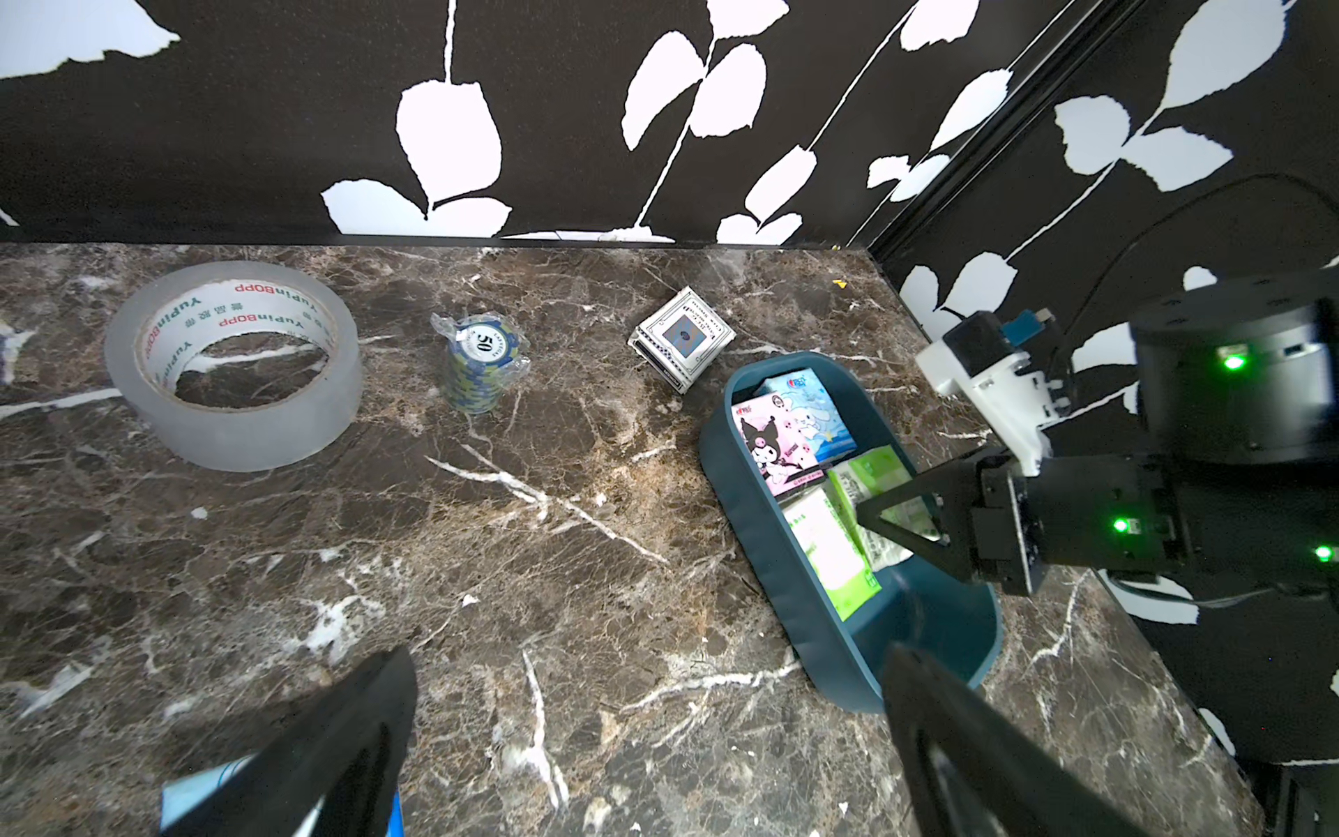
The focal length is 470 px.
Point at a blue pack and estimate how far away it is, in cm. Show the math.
Location: (811, 405)
Edge pixels: (780, 376), (849, 453)
Apparent span = √((849 - 780)² + (453 - 376)²) = 103 px
Physical span ≈ 7.9 cm
Depth = focal length × physical span / apparent span = 470 × 7.9 / 103 = 36.0 cm
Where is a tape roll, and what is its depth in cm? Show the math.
Location: (206, 303)
Edge pixels: (218, 262), (248, 471)
Apparent span = √((248 - 218)² + (471 - 262)²) = 211 px
Physical span ≈ 10.5 cm
Depth = focal length × physical span / apparent span = 470 × 10.5 / 211 = 23.4 cm
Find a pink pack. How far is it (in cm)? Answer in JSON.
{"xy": [769, 428], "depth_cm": 34.6}
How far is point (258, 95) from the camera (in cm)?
28.0
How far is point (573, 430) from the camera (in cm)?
34.7
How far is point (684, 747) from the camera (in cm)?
27.4
